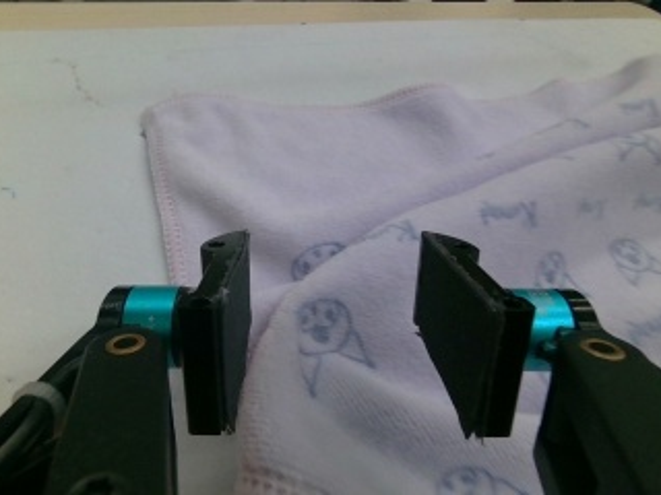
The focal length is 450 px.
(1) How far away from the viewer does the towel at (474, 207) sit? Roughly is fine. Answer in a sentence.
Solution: The depth is 17 cm.
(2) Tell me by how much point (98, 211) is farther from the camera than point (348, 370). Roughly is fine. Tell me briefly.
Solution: Close to 4 cm.
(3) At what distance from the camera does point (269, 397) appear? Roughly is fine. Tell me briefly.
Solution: Maybe 9 cm.
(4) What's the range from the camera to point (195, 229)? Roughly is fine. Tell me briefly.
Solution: 16 cm from the camera.
